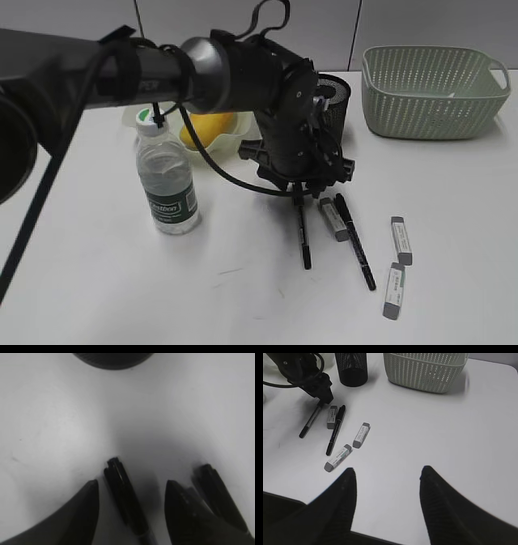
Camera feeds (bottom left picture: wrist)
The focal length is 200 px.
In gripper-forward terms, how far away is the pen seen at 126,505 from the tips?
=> The pen seen at 126,505 is 0.8 centimetres ahead.
